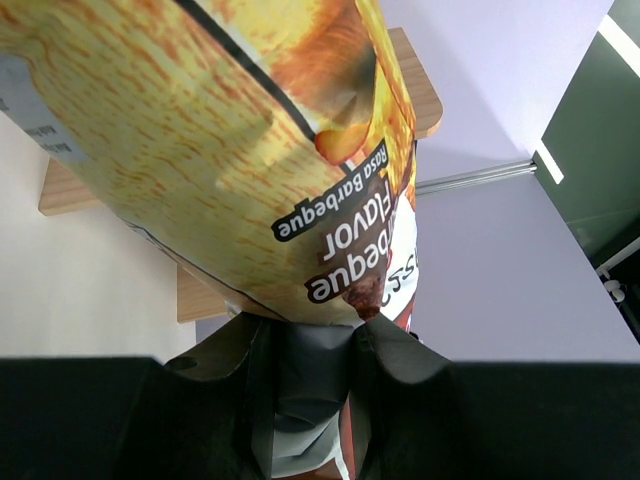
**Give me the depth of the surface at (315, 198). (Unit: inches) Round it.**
3 inches

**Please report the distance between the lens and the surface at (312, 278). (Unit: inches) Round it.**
4 inches

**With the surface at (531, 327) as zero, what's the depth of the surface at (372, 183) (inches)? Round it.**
-32 inches

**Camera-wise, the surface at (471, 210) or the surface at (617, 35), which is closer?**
The surface at (471, 210)

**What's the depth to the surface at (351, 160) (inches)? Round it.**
3 inches

